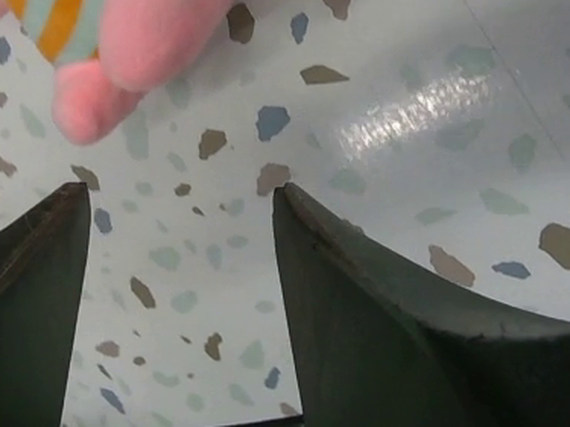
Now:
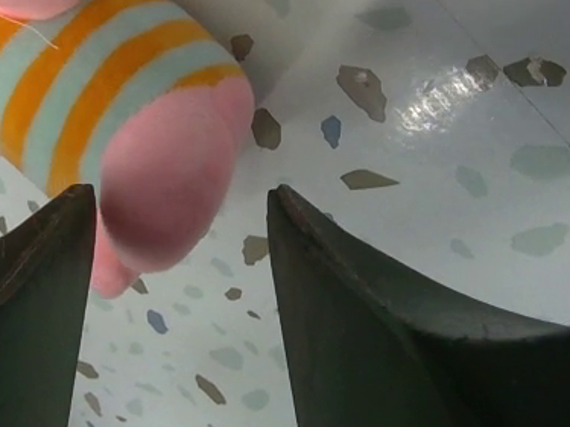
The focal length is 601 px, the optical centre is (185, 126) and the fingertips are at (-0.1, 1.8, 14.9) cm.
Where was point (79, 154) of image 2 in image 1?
out of view
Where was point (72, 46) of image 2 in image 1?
out of view
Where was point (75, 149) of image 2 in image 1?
out of view
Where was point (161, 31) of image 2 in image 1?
out of view
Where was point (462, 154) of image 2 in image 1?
[407, 53]
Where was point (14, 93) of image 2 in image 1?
out of view
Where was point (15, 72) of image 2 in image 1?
out of view
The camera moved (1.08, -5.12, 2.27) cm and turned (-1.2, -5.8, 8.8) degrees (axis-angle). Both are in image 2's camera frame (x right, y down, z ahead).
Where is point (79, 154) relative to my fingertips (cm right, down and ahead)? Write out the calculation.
In image 1: out of view, so can't triangulate
Depth ≈ 15.5 cm
Right of the camera = (x − centre x) × depth / focal length = (79 − 185) × 15.5 / 601 = -2.7 cm
Down from the camera = (y − centre y) × depth / focal length = (154 − 126) × 15.5 / 601 = 0.7 cm
From the fingertips = (right, down, depth) − fingertips = (-2.7, 0.7, 15.5) − (-0.1, 1.8, 14.9) = (-2.6, -1.1, 0.6) cm
Between the fingers? maybe
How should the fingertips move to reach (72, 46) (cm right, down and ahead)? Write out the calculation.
In image 1: out of view, so can't triangulate
Depth ≈ 15.7 cm
Right of the camera = (x − centre x) × depth / focal length = (72 − 185) × 15.7 / 601 = -3.0 cm
Down from the camera = (y − centre y) × depth / focal length = (46 − 126) × 15.7 / 601 = -2.1 cm
From the fingertips = (right, down, depth) − fingertips = (-3.0, -2.1, 15.7) − (-0.1, 1.8, 14.9) = (-2.9, -3.9, 0.8) cm
Between the fingers? no
